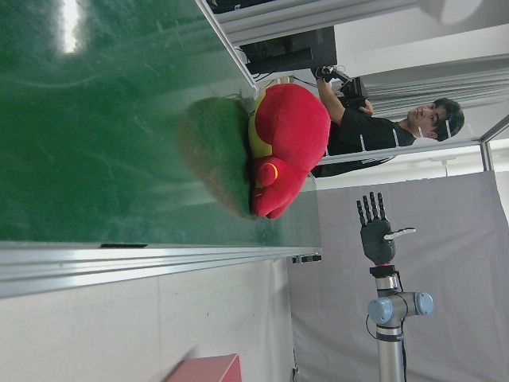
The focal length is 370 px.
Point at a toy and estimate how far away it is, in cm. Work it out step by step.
Pixel: (289, 127)
Edges: (252, 151), (324, 151)
Span in the image = 324 - 252 = 72 px
True span: about 10.3 cm
Distance from the camera = focal length * true span / span in the image = 370 * 10.3 / 72 = 52.9 cm
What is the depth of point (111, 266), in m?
0.20
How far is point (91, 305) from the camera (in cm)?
46.7
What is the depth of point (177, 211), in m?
0.28
